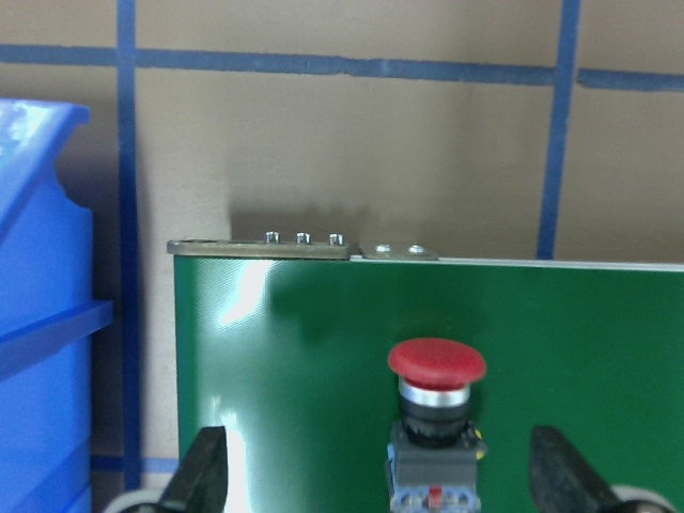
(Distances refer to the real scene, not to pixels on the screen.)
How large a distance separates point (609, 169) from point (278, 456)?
23.4 centimetres

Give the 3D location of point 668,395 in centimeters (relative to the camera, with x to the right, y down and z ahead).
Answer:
(15.2, 6.7, 23.7)

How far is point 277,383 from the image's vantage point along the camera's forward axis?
23.6 cm

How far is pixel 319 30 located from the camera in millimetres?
270

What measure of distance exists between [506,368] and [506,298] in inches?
1.31

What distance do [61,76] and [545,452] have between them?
296mm

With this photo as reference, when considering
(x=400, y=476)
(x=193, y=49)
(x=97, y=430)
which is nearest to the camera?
(x=400, y=476)

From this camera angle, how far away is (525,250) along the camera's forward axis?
28.6 cm

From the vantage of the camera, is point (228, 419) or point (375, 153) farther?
point (375, 153)

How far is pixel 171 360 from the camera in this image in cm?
30.3

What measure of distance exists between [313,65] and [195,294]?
0.138m

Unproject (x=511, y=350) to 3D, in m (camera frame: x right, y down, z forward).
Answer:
(0.076, 0.044, 0.235)

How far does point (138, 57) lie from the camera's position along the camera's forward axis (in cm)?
27.2

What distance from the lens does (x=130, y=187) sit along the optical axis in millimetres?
284

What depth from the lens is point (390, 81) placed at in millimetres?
272

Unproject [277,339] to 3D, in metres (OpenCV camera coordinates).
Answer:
(-0.034, 0.039, 0.234)

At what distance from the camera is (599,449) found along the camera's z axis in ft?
0.787

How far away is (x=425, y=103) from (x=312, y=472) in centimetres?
20.1

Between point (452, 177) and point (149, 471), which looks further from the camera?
point (149, 471)

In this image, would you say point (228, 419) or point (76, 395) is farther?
point (76, 395)

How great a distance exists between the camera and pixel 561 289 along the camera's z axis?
0.762ft

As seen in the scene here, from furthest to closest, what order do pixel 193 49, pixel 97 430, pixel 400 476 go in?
pixel 97 430 > pixel 193 49 > pixel 400 476
